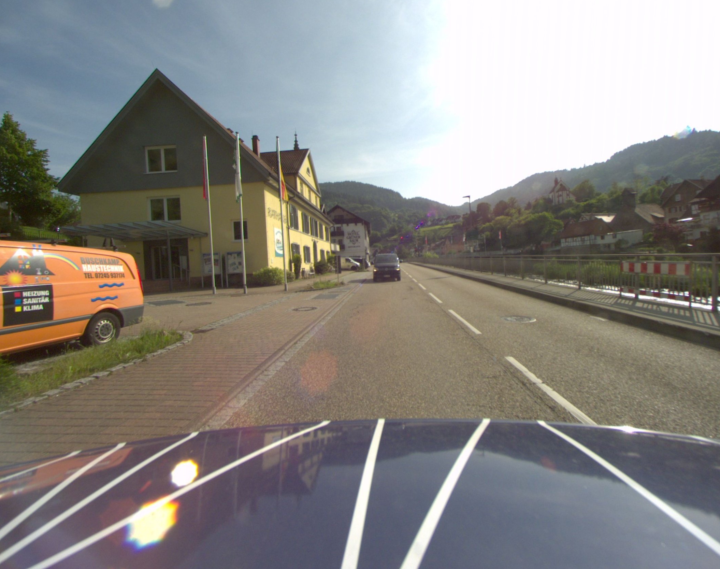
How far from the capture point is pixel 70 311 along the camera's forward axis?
18.1 feet

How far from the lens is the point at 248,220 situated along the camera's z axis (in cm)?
2018

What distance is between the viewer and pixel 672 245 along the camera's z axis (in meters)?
54.3

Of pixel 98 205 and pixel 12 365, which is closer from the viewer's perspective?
pixel 12 365

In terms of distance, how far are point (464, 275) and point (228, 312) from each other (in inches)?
624

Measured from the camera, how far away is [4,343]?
4.66 metres

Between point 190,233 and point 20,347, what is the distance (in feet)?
55.6

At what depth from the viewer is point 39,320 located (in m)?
5.08

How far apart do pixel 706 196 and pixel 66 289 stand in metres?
79.4

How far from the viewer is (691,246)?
49.1m

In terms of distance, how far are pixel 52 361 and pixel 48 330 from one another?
4.03 feet

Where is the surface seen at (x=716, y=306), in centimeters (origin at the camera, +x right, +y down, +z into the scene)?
(735, 46, 591)

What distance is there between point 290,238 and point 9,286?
2058 cm

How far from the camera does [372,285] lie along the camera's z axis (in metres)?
19.7

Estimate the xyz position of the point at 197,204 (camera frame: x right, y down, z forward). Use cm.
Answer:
(-1032, -515, 2043)

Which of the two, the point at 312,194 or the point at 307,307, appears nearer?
the point at 307,307

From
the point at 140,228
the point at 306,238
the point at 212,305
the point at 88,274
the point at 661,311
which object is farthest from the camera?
the point at 306,238

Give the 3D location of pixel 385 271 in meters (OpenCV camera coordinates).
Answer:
(1.77, -0.89, 20.82)

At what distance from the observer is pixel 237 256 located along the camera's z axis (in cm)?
1942

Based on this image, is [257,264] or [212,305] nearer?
[212,305]

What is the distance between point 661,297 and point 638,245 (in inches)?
3184

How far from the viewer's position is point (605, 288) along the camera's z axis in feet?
30.0

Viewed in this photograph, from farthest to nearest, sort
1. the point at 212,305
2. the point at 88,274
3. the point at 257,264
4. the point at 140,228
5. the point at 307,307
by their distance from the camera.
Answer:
the point at 257,264, the point at 140,228, the point at 212,305, the point at 307,307, the point at 88,274
